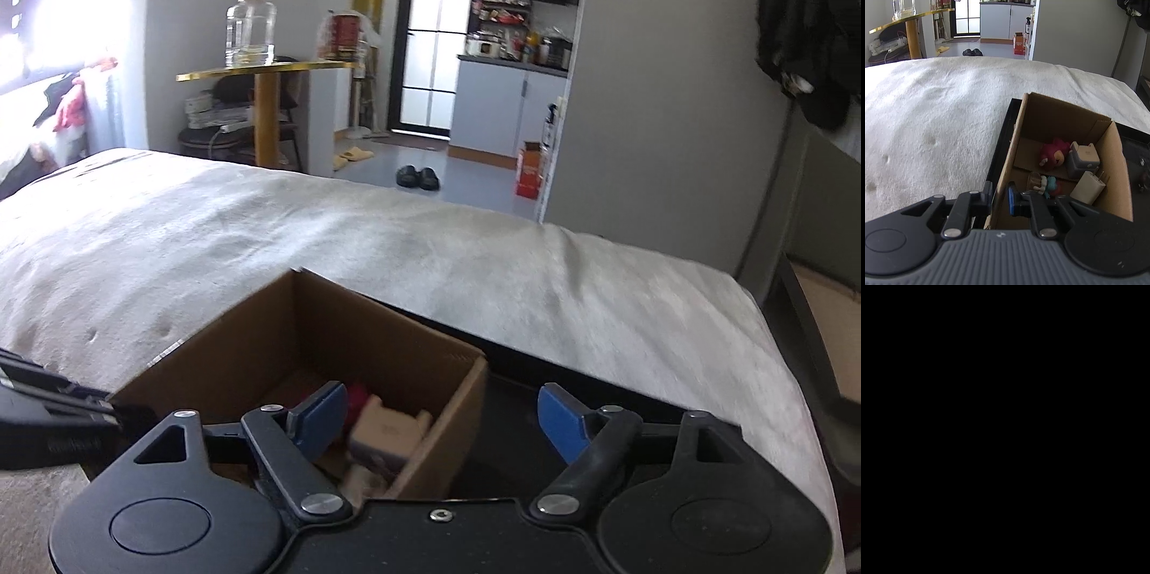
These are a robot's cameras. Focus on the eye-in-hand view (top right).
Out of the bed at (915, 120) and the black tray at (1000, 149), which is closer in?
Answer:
the black tray
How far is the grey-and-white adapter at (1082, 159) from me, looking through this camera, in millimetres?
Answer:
223mm
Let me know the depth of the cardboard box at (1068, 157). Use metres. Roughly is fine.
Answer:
0.26m
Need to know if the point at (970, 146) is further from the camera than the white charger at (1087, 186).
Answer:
yes
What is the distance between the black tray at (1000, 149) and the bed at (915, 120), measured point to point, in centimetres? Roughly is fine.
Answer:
22cm
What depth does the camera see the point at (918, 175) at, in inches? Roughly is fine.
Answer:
10in
